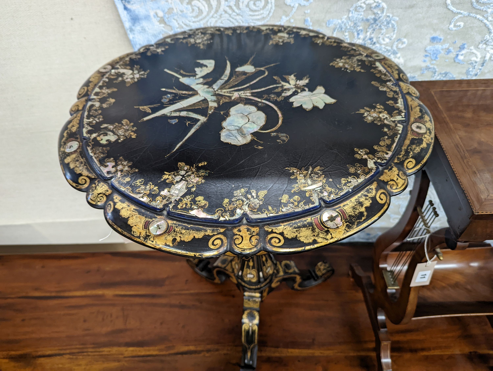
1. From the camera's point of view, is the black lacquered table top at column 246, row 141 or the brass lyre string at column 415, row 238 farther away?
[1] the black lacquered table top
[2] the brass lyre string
2
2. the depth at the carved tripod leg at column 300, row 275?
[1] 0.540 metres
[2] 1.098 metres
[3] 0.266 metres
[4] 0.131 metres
2
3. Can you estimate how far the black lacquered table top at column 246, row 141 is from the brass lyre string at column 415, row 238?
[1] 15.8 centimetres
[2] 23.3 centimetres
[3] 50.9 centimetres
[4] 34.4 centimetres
3
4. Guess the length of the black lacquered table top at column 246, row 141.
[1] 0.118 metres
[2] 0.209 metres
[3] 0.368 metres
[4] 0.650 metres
4
